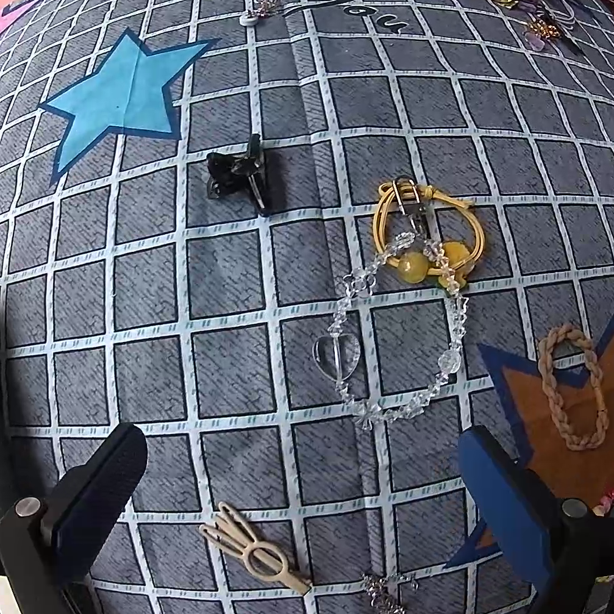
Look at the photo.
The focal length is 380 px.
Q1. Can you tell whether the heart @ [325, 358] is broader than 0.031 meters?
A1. No.

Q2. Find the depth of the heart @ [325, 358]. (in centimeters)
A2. 15.7 centimeters.

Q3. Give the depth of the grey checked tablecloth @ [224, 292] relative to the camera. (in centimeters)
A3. 16.5 centimeters.

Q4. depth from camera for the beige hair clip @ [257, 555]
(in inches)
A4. 5.6 inches.

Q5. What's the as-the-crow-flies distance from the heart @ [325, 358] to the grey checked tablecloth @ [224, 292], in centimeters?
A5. 5.3 centimeters.

